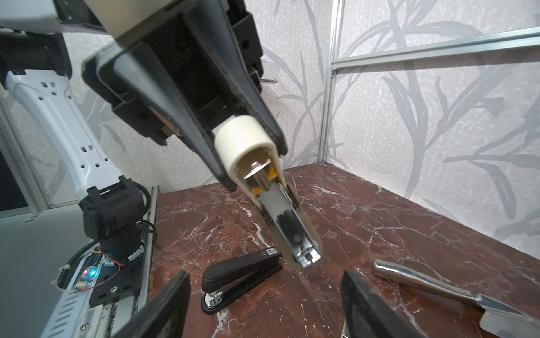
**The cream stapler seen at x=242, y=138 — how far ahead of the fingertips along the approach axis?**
0.8 cm

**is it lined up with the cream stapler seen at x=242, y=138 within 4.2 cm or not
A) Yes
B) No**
B

